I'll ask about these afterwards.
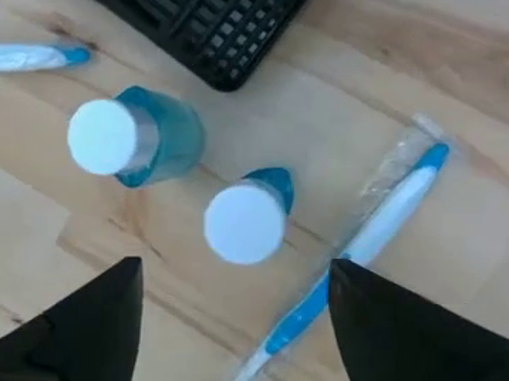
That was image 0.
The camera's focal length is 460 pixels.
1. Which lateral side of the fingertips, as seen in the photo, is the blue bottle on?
Left
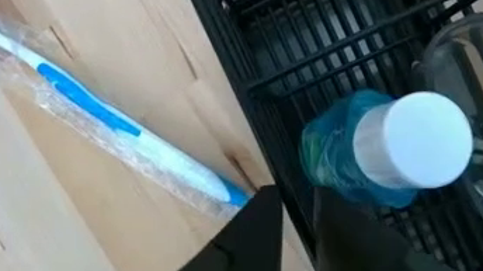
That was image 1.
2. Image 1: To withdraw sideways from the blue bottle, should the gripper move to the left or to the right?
Left
